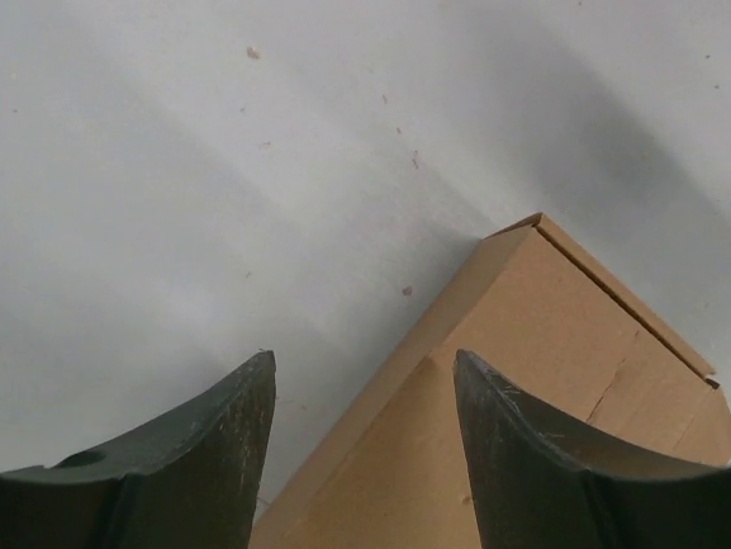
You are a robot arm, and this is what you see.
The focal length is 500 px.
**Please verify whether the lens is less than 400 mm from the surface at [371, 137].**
yes

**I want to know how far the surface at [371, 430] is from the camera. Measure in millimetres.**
Close to 156 mm.

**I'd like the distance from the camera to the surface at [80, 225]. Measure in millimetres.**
Looks like 194 mm.

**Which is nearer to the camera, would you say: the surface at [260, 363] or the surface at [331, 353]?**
That's the surface at [260, 363].

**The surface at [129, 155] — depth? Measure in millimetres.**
The camera is 199 mm from the surface at [129, 155].

